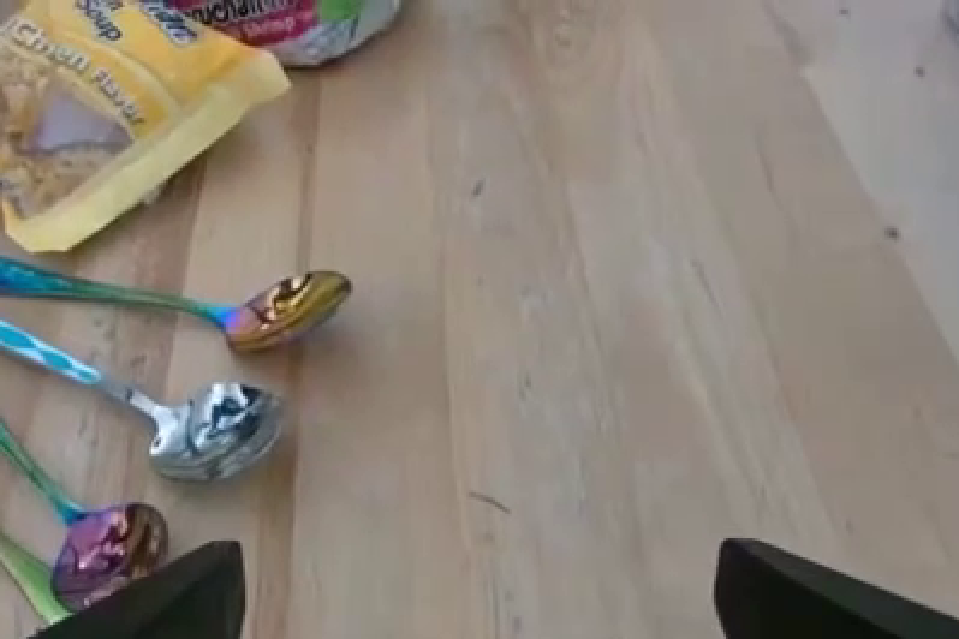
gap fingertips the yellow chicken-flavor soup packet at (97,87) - 26.2 cm.
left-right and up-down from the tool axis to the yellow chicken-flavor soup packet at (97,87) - Left by 12.4 cm; up by 7.6 cm.
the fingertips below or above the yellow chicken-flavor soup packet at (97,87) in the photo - Below.
